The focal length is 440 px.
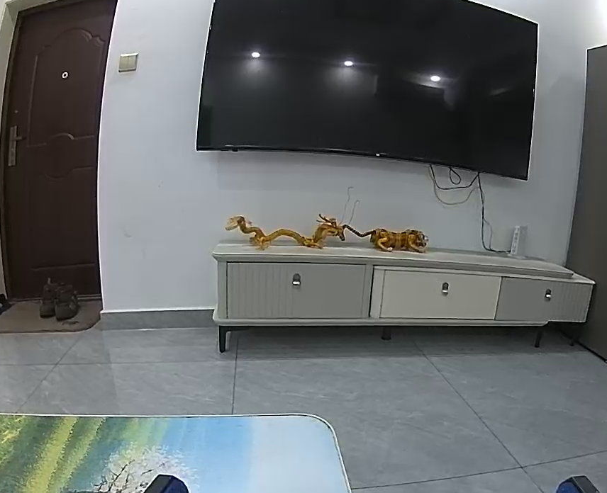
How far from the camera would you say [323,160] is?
1.952 metres

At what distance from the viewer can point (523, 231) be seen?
2.101 metres

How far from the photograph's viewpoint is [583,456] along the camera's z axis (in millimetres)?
1014

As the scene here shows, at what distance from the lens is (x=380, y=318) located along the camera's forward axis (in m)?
1.816

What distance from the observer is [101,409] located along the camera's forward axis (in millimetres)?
1262

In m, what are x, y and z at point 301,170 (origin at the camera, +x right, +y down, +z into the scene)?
(-0.014, -0.344, 1.949)

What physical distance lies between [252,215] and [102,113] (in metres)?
0.894

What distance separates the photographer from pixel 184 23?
70.80 inches

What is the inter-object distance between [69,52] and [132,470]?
281.9 cm

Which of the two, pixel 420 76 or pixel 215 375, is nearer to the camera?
pixel 215 375

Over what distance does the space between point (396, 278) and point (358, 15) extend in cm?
122.1

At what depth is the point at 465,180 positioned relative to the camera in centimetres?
203.8

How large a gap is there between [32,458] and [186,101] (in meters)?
1.758

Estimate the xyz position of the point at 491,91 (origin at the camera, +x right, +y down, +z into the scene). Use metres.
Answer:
(0.857, -0.802, 1.904)

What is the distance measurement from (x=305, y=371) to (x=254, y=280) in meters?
0.408

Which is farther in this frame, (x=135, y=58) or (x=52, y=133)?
(x=52, y=133)

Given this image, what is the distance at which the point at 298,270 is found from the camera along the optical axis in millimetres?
1740

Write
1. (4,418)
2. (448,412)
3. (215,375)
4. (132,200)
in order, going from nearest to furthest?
(4,418), (448,412), (215,375), (132,200)

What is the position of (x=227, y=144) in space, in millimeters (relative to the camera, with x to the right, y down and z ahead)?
(-329, -450, 1839)

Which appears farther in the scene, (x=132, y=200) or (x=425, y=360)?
(x=132, y=200)

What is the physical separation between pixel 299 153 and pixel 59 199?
5.149 ft

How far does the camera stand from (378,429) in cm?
120.7

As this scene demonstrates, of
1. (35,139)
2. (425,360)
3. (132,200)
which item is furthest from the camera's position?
(35,139)
